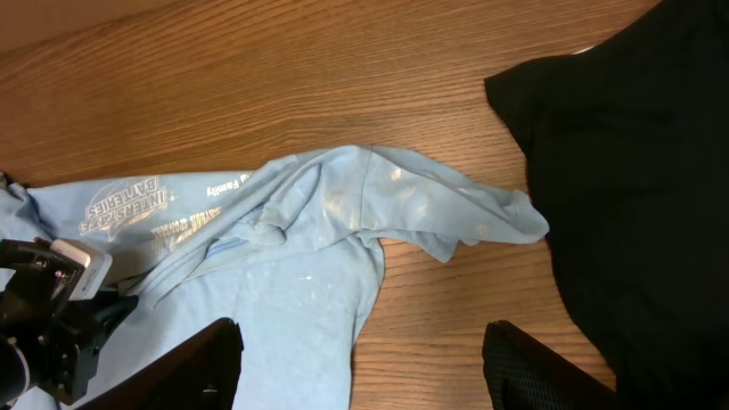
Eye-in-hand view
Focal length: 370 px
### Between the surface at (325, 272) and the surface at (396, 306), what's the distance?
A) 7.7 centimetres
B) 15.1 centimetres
A

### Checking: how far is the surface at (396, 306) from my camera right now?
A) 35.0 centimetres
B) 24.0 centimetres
A

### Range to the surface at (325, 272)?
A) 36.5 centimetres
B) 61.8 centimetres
A

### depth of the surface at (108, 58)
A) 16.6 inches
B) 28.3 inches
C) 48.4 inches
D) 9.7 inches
A

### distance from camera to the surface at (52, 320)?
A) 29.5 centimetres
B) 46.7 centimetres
A

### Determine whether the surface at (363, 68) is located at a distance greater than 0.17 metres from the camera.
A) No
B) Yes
B

